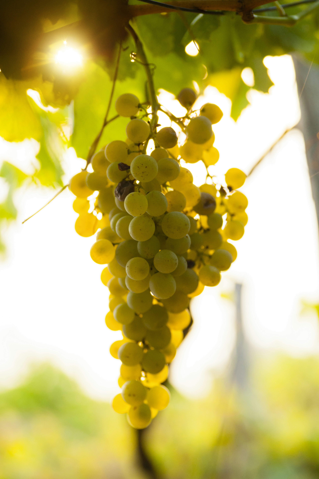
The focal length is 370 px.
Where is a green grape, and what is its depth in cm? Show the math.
Location: (126, 251)
Endpoints: (118, 263), (134, 240)
Apparent span = √((134 - 118)² + (263 - 240)²) = 28 px
Physical span ≈ 1.6 cm
Distance from the camera = focal length × physical span / apparent span = 370 × 1.6 / 28 = 21.1 cm
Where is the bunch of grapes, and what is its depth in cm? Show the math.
Location: (155, 242)
Endpoints: (141, 426), (184, 88)
Apparent span = √((184 - 141)² + (426 - 88)²) = 341 px
Physical span ≈ 20.4 cm
Distance from the camera = focal length × physical span / apparent span = 370 × 20.4 / 341 = 22.1 cm
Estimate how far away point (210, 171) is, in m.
0.255
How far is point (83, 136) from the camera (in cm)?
30.4
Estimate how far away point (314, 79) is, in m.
0.300
